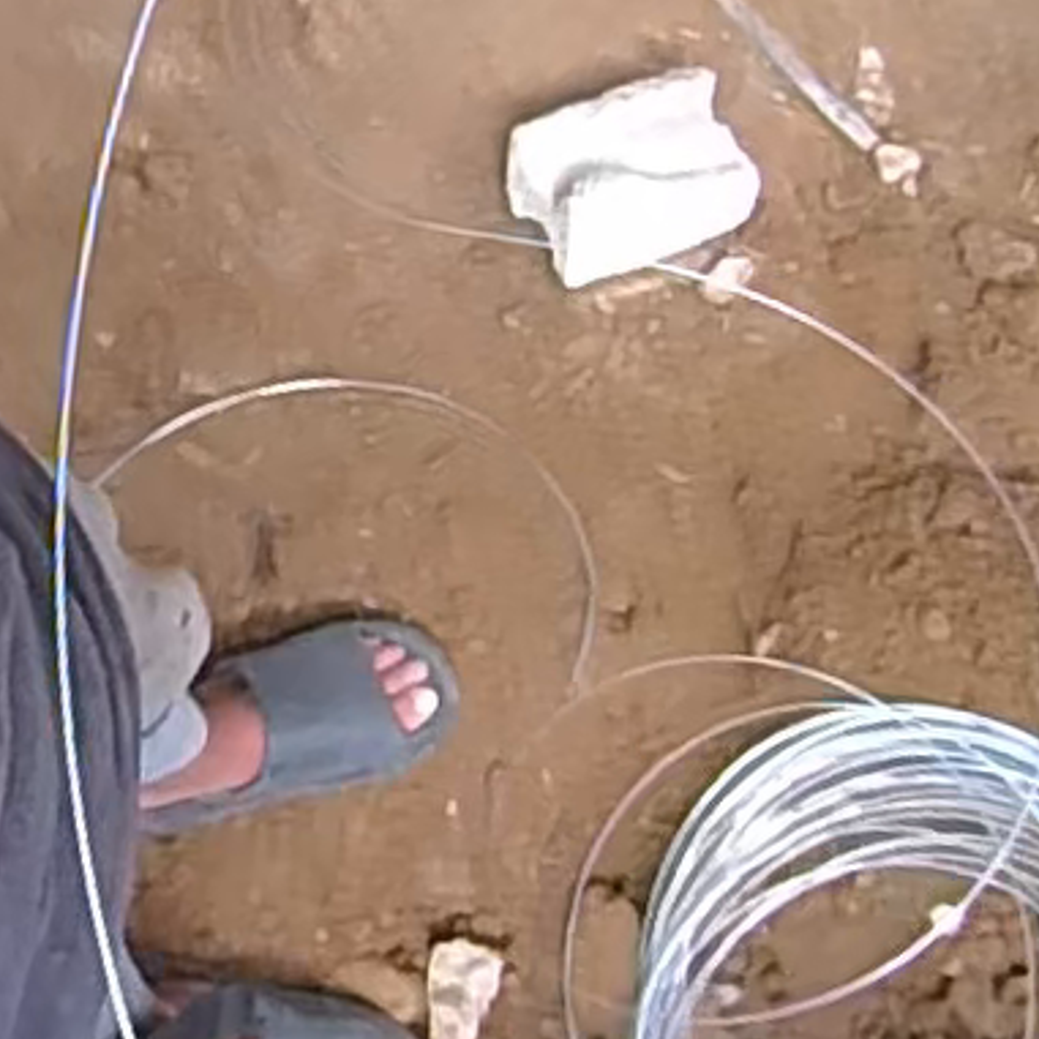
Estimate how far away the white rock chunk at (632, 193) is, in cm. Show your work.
Opposite edges: (517, 221), (737, 140)
Actual size ≈ 20.8 cm
Size in the image = √((737 - 517)² + (221 - 140)²) = 234 px
Focal length ≈ 1670 px
Distance from the camera = focal length × actual size / size in the image = 1670 × 20.8 / 234 = 148.4 cm
